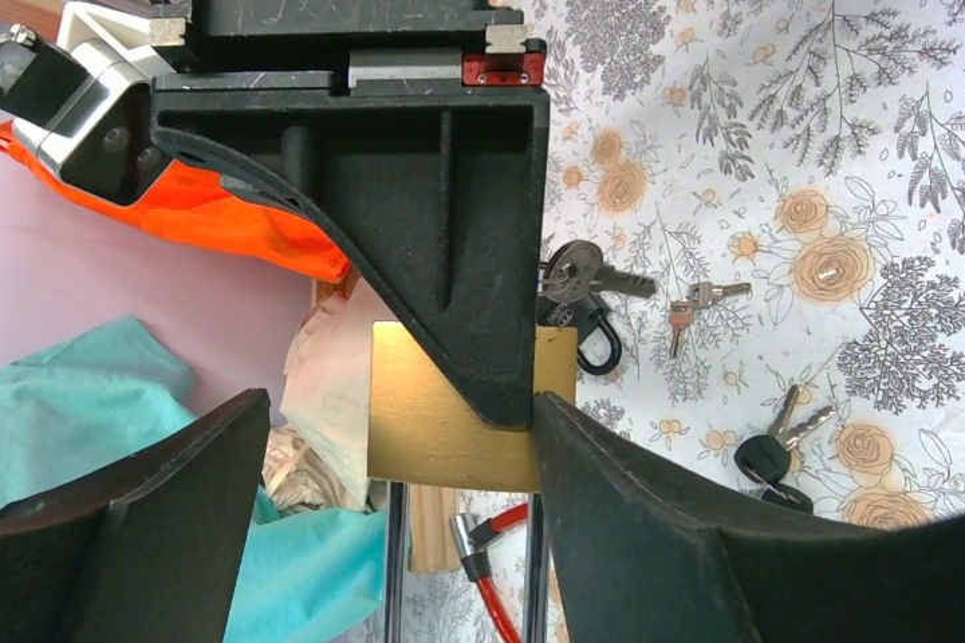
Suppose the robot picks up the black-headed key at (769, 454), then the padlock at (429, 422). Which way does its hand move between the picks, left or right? left
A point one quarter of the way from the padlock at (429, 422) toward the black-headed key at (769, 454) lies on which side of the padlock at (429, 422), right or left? right
